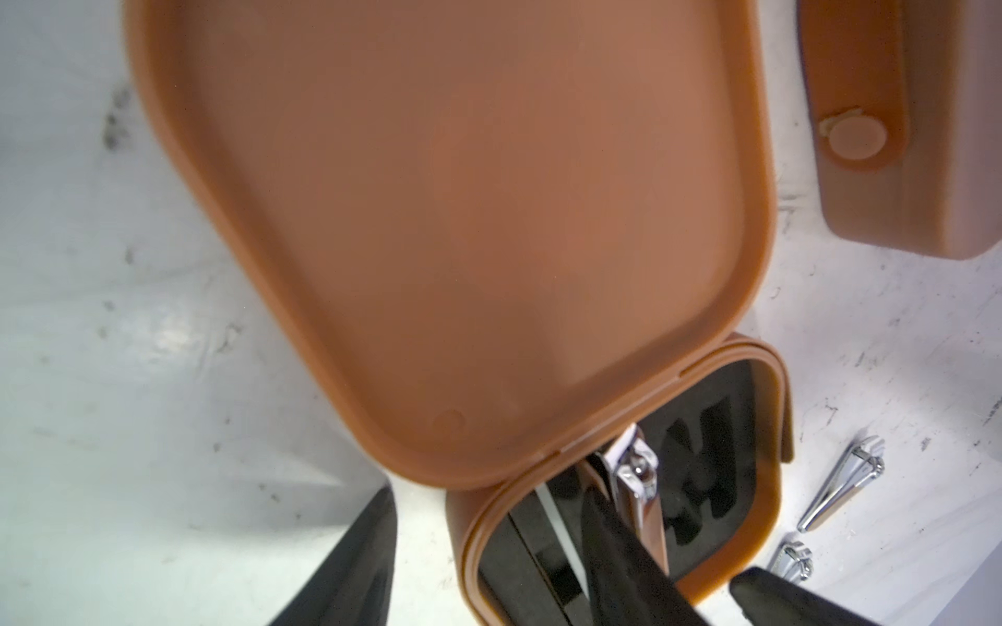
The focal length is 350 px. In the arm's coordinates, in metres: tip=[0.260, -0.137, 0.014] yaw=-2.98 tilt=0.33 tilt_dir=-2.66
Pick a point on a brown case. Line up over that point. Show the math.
Brown case: pixel (481, 183)
Spot straight below the gripper: (494, 508)
Error right in the picture: about -0.002 m
Error up in the picture: about 0.077 m
Picture right, in the arm's axes = (cos(yaw), sin(yaw)) = (cos(-2.98), sin(-2.98)) = (-0.987, -0.161)
Picture up, in the arm's axes = (-sin(yaw), cos(yaw)) = (0.161, -0.987)
Move = error right * picture right + error up * picture up = -0.002 * (-0.987, -0.161) + 0.077 * (0.161, -0.987) = (0.014, -0.076) m
Target = tip + move = (0.260, -0.137) + (0.014, -0.076) = (0.274, -0.213) m
Distance to move = sqrt(0.014^2 + (-0.076)^2) = 0.077 m
Lined up already (within 0.02 m)? 0.077 >= 0.02, so no
